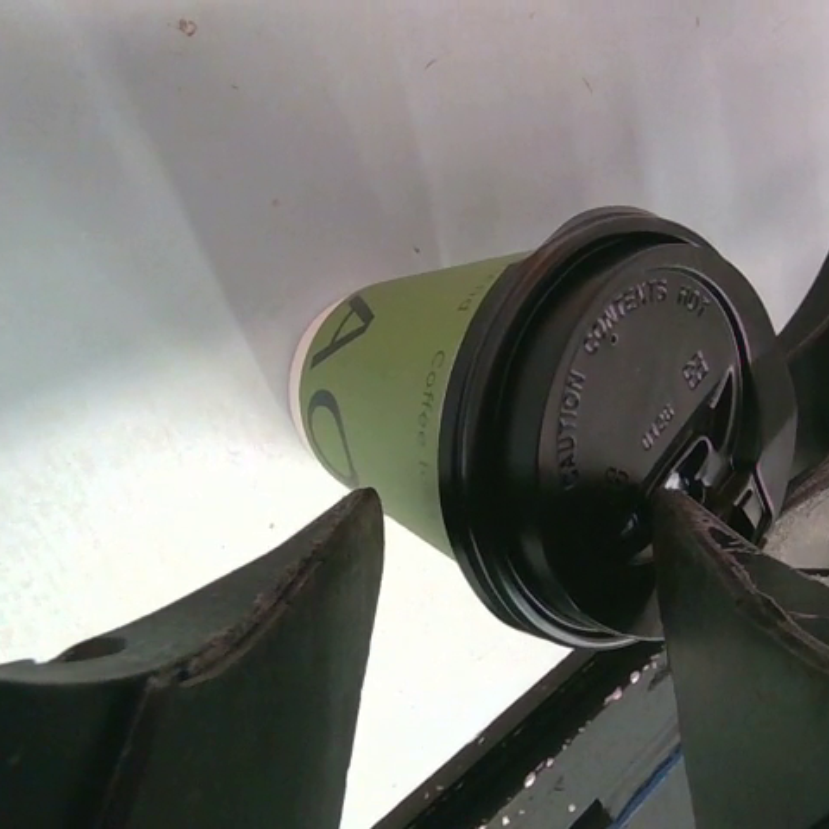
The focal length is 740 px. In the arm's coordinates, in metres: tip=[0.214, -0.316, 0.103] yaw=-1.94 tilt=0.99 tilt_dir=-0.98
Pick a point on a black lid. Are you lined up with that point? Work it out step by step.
Black lid: pixel (619, 398)
Spot straight below the gripper: (515, 505)
Error right in the picture ≈ 0.007 m
Error up in the picture ≈ 0.023 m
Picture right, in the arm's axes = (cos(yaw), sin(yaw)) = (cos(-1.94), sin(-1.94)) = (-0.361, -0.933)
Picture up, in the arm's axes = (-sin(yaw), cos(yaw)) = (0.933, -0.361)
Move = error right * picture right + error up * picture up = 0.007 * (-0.361, -0.933) + 0.023 * (0.933, -0.361) = (0.019, -0.015) m
New position = tip + move = (0.214, -0.316) + (0.019, -0.015) = (0.233, -0.331) m
Distance to move = sqrt(0.019^2 + (-0.015)^2) = 0.024 m
Lined up (within 0.02 m)? 0.024 >= 0.02, so no
